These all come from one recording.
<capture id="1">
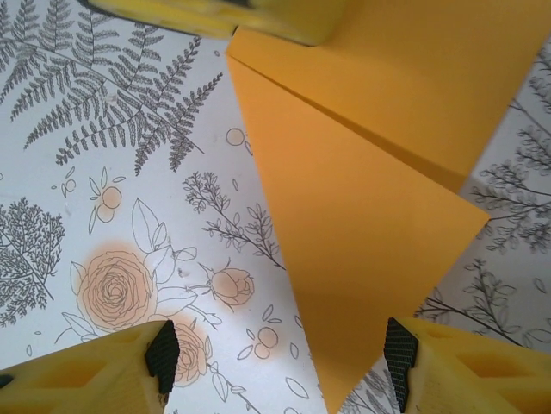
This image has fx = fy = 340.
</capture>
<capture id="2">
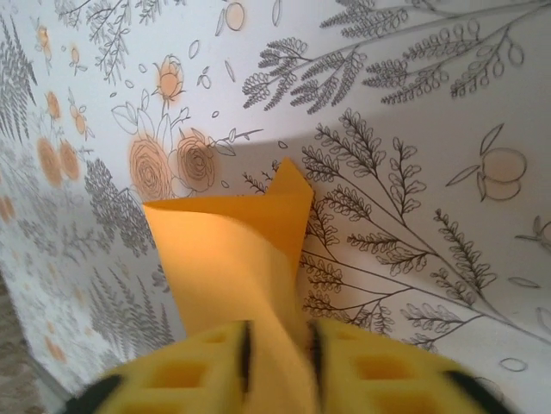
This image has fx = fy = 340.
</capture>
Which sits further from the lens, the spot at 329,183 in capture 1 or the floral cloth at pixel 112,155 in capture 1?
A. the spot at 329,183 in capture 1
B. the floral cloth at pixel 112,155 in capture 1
B
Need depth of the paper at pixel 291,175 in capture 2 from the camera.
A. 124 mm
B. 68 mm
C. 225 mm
A
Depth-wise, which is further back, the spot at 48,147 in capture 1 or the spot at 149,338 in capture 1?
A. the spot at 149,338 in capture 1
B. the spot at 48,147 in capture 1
B
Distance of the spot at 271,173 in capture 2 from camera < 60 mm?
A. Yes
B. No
B
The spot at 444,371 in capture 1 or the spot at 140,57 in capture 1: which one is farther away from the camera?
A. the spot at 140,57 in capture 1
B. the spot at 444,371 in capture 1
A
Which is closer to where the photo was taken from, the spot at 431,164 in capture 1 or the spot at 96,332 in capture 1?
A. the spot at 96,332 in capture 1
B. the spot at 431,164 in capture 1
B
